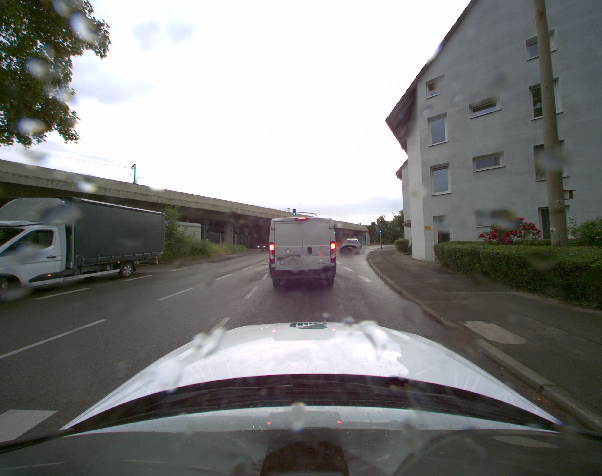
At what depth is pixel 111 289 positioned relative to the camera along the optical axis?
7.70 m

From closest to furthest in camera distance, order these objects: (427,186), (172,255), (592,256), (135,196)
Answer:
1. (592,256)
2. (427,186)
3. (172,255)
4. (135,196)

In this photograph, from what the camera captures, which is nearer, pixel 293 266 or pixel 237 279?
pixel 293 266

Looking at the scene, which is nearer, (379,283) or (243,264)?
(379,283)

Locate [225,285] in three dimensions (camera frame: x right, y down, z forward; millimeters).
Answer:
(-2727, 1668, 7744)

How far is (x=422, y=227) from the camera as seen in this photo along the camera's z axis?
1274 centimetres

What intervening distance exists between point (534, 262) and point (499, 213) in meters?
7.21

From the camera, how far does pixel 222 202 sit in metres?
32.9

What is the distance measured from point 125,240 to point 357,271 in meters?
10.8

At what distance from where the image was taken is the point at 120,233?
9.97 m

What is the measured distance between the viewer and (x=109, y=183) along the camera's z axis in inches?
914

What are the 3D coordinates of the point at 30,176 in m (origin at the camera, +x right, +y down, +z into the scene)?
(-23.34, -5.08, 19.16)

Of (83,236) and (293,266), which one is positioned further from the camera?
(83,236)

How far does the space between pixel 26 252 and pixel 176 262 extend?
1019 centimetres

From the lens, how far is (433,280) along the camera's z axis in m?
7.19

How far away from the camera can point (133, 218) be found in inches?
418

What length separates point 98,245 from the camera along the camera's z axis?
29.2ft

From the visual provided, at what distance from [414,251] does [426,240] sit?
261 cm

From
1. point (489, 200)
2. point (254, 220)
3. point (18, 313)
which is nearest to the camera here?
point (18, 313)

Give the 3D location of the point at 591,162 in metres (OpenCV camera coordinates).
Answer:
(11.35, -2.90, 8.94)

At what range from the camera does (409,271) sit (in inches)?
371

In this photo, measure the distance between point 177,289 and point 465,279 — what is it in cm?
918

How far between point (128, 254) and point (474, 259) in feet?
45.9
